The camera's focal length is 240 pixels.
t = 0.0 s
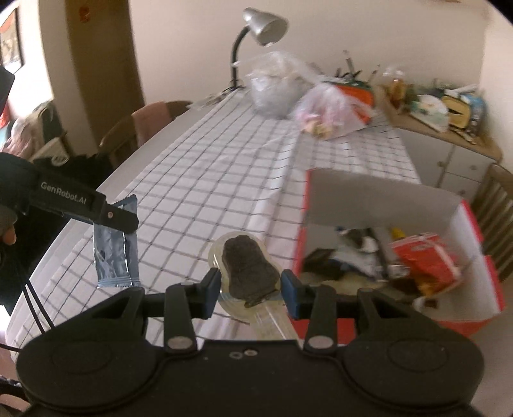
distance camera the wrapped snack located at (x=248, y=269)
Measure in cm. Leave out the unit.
14.6
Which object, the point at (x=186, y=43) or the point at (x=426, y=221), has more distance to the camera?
point at (x=186, y=43)
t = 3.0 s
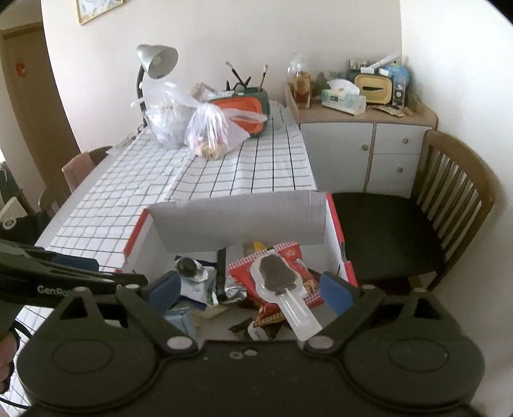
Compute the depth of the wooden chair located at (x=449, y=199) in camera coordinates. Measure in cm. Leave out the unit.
65.5
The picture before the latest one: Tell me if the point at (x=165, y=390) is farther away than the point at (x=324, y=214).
No
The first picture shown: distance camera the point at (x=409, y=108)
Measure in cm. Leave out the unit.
75.1
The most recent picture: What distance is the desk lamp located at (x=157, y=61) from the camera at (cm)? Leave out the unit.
65.4
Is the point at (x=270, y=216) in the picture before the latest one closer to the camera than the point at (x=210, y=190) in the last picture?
Yes
